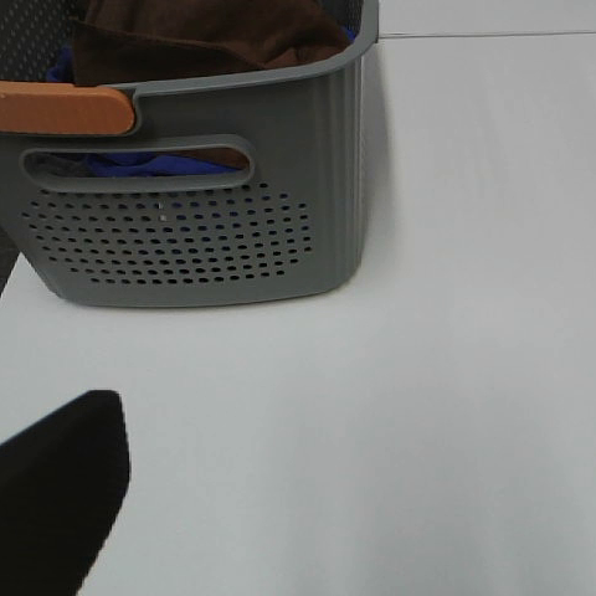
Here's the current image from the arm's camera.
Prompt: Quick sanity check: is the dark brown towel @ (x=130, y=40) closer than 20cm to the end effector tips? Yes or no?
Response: no

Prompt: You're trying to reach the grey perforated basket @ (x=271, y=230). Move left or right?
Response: left

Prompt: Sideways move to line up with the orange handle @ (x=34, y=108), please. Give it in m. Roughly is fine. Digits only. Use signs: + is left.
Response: 0.16

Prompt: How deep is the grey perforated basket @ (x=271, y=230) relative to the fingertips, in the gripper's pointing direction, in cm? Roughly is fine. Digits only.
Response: 27

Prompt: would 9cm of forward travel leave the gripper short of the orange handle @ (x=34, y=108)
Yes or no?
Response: yes

